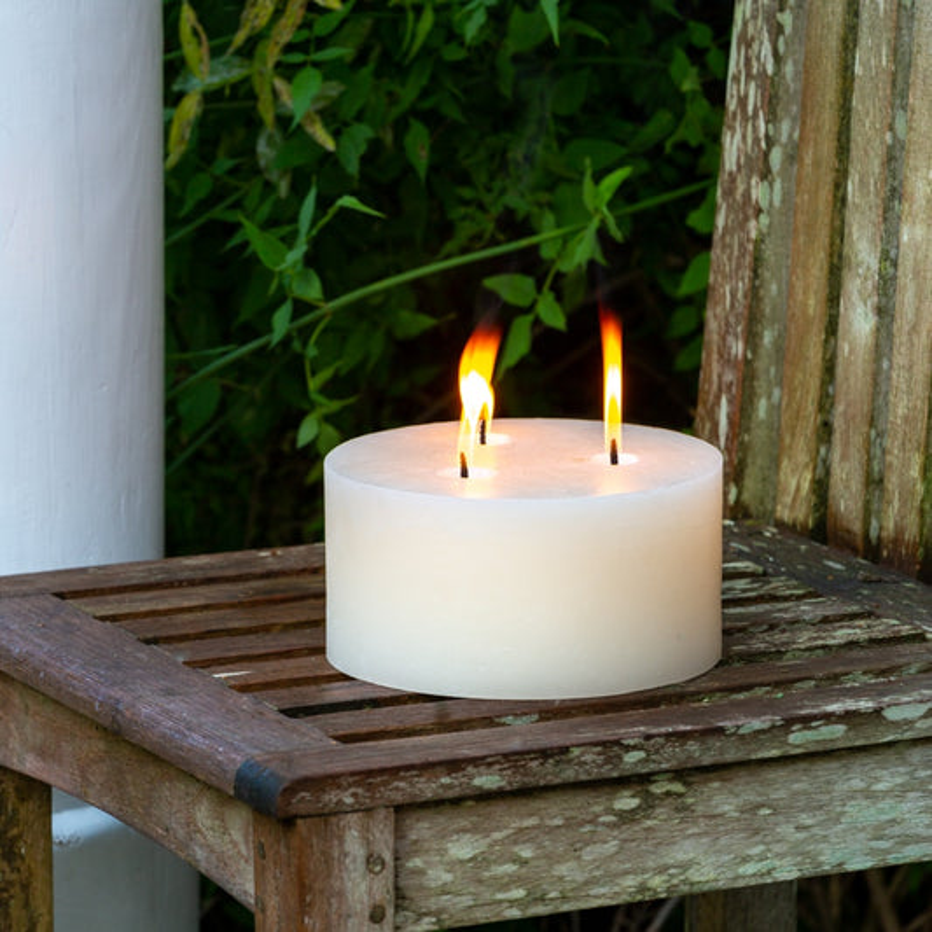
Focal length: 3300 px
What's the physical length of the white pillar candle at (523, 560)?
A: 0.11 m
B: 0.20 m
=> B
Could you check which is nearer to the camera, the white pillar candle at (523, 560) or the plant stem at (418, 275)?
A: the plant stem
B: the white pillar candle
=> B
